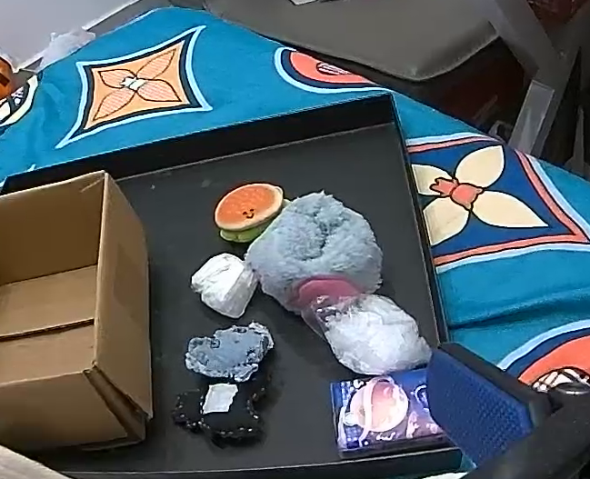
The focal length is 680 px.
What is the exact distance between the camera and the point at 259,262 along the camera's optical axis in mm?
481

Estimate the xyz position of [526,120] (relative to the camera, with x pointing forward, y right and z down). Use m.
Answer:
(0.882, 0.320, -0.156)

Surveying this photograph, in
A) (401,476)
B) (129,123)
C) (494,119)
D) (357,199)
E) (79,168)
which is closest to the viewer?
(401,476)

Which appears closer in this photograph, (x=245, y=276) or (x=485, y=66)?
(x=245, y=276)

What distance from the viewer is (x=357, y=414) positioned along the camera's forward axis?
41.8 cm

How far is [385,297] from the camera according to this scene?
18.92 inches

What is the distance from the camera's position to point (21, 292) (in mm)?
563

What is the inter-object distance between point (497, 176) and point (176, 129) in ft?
1.123

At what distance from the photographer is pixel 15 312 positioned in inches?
21.60

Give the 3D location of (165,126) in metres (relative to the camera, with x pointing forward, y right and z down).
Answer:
(0.715, -0.139, -0.121)

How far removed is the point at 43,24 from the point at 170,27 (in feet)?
3.404

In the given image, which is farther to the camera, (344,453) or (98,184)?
(98,184)

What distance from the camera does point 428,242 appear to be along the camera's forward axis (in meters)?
0.484

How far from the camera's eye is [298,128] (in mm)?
624

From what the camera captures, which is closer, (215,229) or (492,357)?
(492,357)

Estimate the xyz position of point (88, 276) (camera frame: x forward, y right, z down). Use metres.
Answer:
(0.560, -0.175, 0.033)

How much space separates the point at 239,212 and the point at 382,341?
17.5 cm

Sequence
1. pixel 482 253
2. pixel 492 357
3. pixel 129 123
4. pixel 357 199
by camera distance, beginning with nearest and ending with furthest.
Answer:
pixel 492 357
pixel 482 253
pixel 357 199
pixel 129 123

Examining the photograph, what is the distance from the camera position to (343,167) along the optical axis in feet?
1.957

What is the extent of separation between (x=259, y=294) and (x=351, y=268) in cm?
9.3

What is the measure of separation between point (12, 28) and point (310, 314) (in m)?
1.539

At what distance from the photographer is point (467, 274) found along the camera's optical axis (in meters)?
0.498

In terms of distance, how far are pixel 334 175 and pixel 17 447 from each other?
1.125 ft
